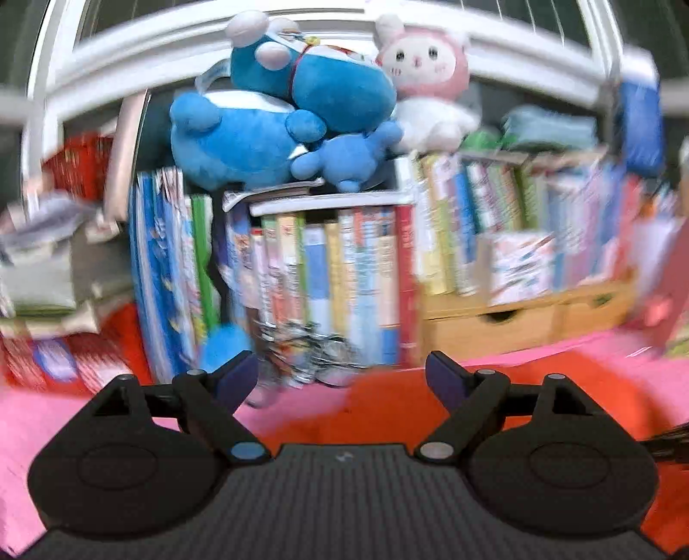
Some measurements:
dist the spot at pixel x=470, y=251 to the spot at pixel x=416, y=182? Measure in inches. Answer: 5.3
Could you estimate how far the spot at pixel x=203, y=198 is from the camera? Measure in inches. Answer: 13.8
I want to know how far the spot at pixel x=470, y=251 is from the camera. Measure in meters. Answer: 0.458
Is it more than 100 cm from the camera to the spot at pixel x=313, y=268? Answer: No.
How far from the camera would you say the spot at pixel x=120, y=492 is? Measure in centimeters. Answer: 3.9
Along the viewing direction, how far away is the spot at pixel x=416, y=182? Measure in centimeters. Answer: 42.9
